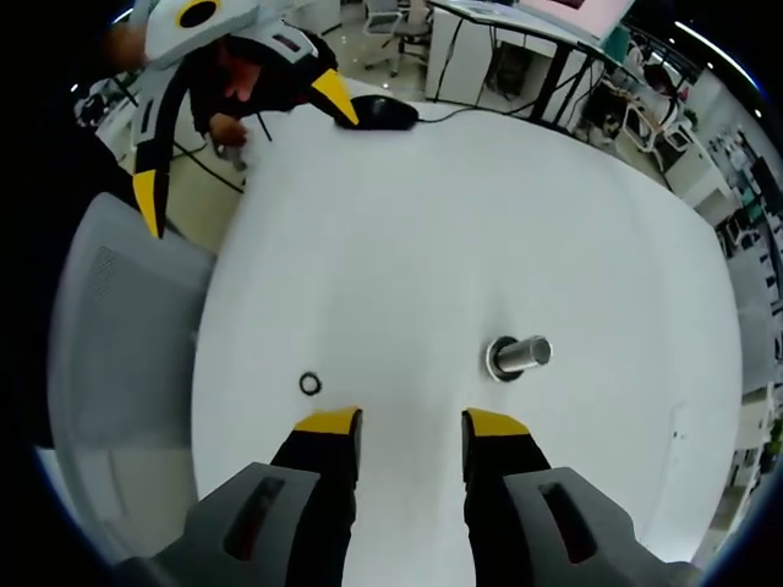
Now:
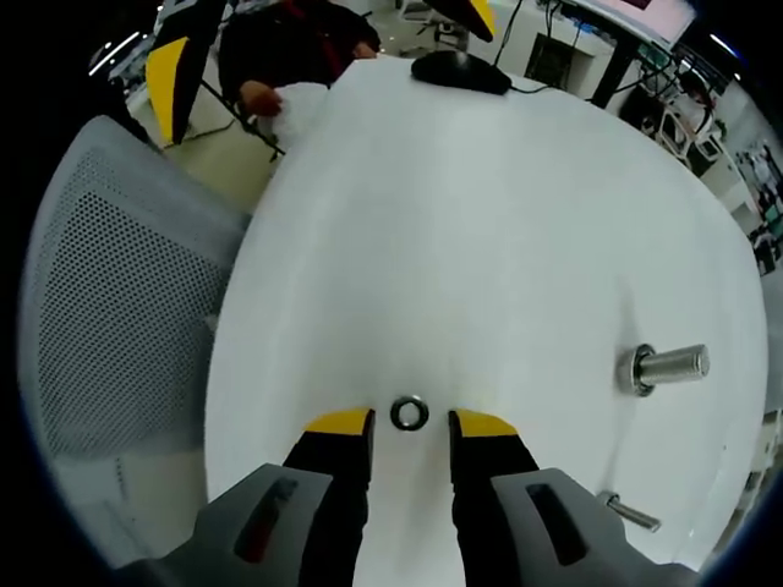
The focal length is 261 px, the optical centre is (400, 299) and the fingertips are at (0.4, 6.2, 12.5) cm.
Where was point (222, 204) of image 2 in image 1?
[193, 247]
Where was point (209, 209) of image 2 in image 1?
[183, 250]
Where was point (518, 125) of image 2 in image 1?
[431, 154]
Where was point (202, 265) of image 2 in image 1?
[183, 293]
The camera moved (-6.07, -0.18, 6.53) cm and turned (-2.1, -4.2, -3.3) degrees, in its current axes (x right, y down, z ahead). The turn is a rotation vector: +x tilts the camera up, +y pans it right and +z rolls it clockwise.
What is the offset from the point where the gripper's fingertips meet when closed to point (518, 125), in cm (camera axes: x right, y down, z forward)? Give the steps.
Match in image 1: (431, 154)
Lens distortion: too large to triangulate
Depth by eye ≈ 18.1 cm
Right of the camera ≈ 10.8 cm
Down from the camera ≈ -15.9 cm
From the fingertips = (right, down, depth) − fingertips = (10.8, -15.9, 18.1) − (0.4, 6.2, 12.5) = (10.4, -22.1, 5.6) cm
Would closing now pinch that exact spot? no
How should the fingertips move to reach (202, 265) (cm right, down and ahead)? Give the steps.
Match in image 1: (183, 293)
Lens distortion: too large to triangulate
Depth by eye ≈ 13.9 cm
Right of the camera ≈ -13.5 cm
Down from the camera ≈ -2.3 cm
From the fingertips = (right, down, depth) − fingertips = (-13.5, -2.3, 13.9) − (0.4, 6.2, 12.5) = (-13.9, -8.5, 1.4) cm
Would closing now pinch that exact spot? no
